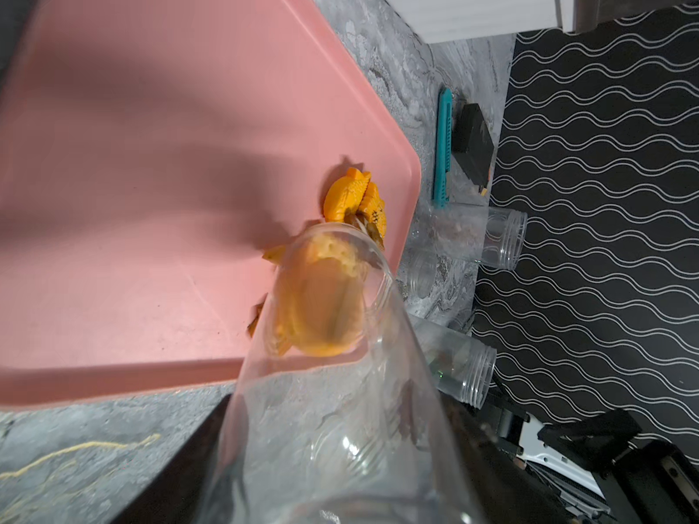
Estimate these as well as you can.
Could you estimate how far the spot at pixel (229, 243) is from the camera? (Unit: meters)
Roughly 0.169m.
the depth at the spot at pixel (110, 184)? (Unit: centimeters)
Roughly 11.9cm.
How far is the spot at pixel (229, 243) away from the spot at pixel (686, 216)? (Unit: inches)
Roughly 30.6in.
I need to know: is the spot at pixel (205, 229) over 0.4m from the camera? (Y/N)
N.
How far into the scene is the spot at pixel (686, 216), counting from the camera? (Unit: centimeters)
Roughly 54.1cm.
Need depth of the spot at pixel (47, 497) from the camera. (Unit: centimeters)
Roughly 13.1cm.
